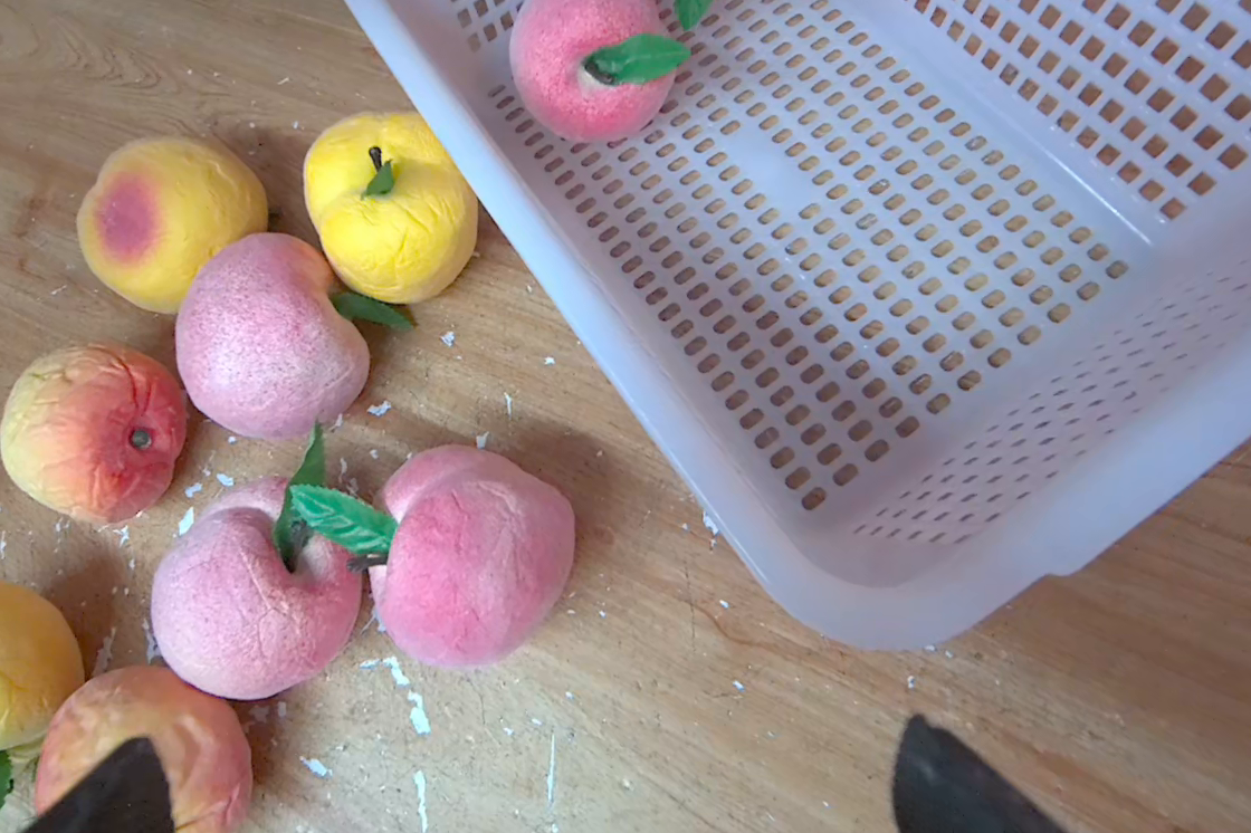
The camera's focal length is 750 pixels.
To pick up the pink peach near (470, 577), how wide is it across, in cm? Just about 6 centimetres.
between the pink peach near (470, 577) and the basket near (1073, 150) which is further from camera It would be the basket.
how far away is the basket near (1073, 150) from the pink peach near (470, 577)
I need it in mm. approx 308 millimetres
